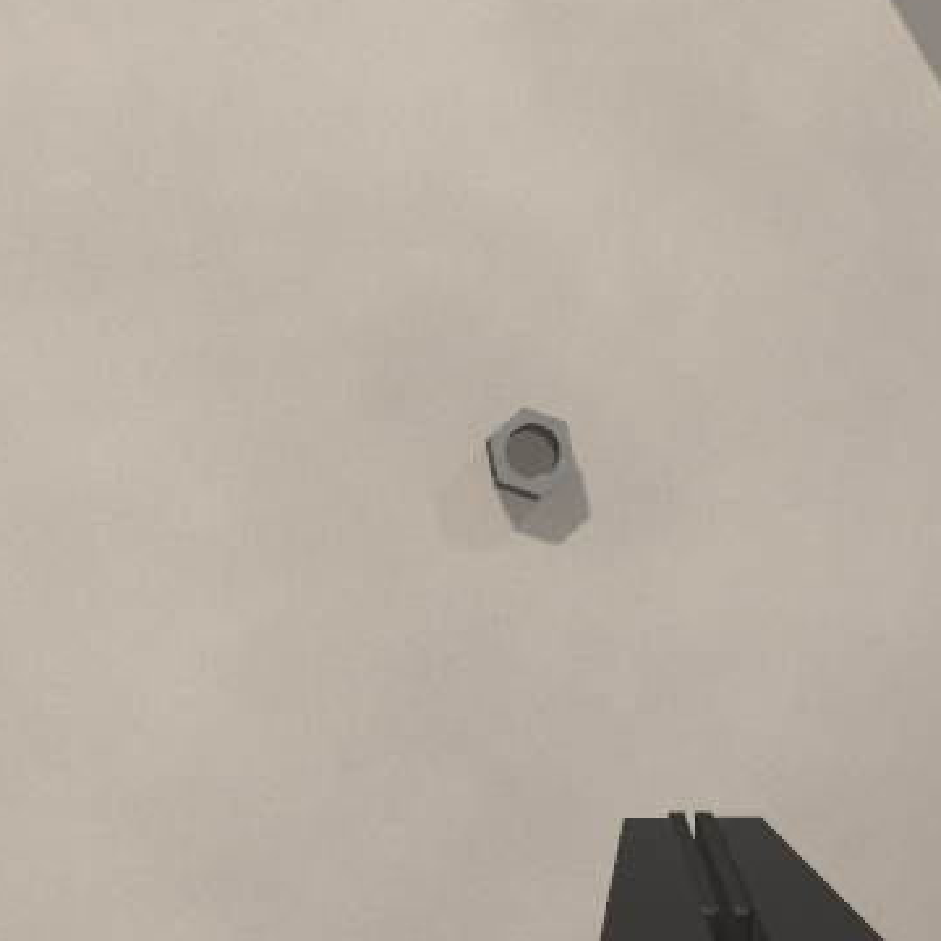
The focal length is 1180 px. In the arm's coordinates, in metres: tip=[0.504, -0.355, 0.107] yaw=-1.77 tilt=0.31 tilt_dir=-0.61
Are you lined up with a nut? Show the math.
Nut: pixel (542, 427)
Where the gripper would land: (604, 808)
Gap right in the picture ≈ -0.008 m
Gap up in the picture ≈ 0.046 m
Picture right, in the arm's axes = (cos(yaw), sin(yaw)) = (cos(-1.77), sin(-1.77)) = (-0.198, -0.980)
Picture up, in the arm's axes = (-sin(yaw), cos(yaw)) = (0.980, -0.198)
Move = gap right × picture right + gap up × picture up = -0.008 × (-0.198, -0.980) + 0.046 × (0.980, -0.198) = (0.047, -0.001) m
New position = tip + move = (0.504, -0.355) + (0.047, -0.001) = (0.551, -0.356) m
Length of the move = √(0.047² + (-0.001)²) = 0.047 m
Lined up (within 0.02 m)? 0.047 ≥ 0.02, so no
